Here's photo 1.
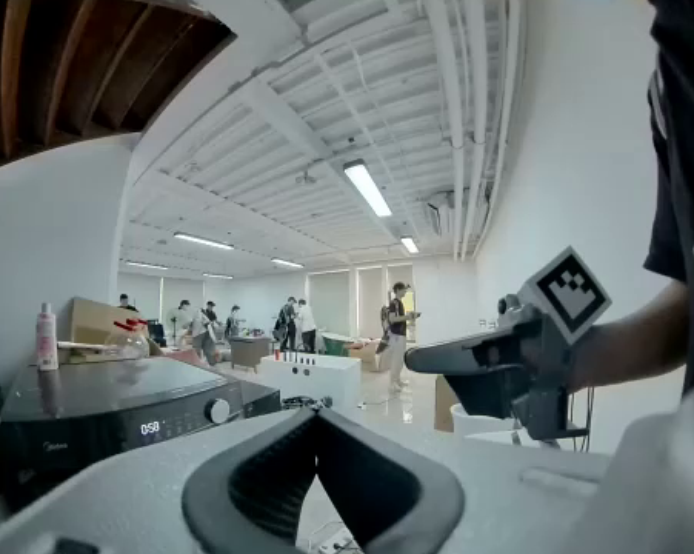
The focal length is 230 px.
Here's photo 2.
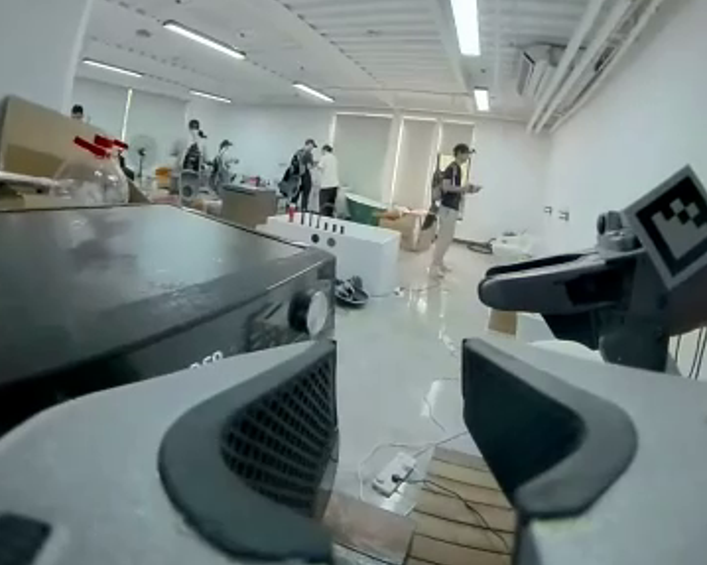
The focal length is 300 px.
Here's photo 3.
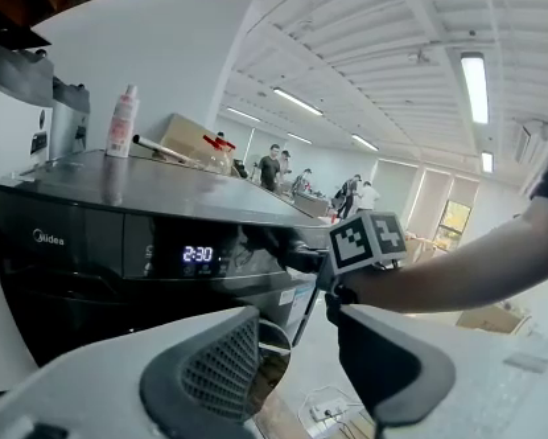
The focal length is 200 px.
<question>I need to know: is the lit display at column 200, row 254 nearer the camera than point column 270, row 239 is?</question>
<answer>yes</answer>
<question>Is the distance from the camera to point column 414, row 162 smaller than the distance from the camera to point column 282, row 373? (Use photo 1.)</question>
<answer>yes</answer>
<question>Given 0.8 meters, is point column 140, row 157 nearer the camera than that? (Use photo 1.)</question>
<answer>no</answer>
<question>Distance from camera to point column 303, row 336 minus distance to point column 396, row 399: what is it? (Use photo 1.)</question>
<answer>1.85 meters</answer>
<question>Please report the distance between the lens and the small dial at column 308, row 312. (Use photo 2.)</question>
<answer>0.44 meters</answer>
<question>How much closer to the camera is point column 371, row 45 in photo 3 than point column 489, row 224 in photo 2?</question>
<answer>3.21 meters</answer>
